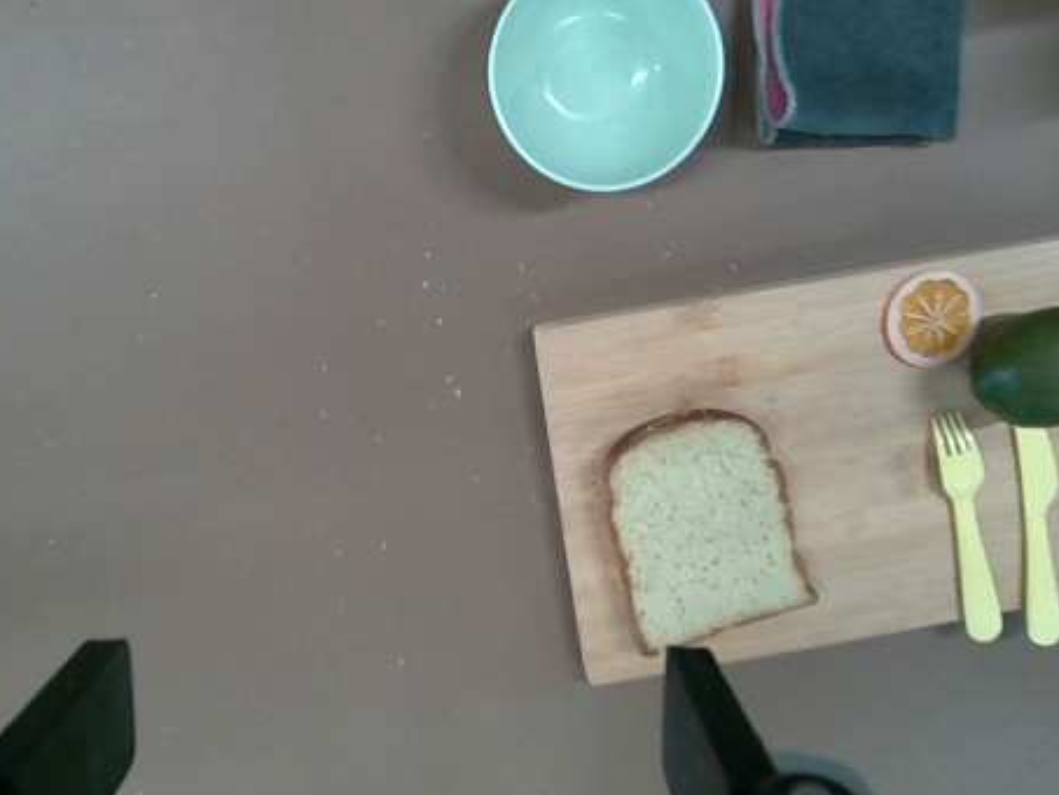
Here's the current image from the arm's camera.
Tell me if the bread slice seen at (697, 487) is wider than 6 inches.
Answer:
No.
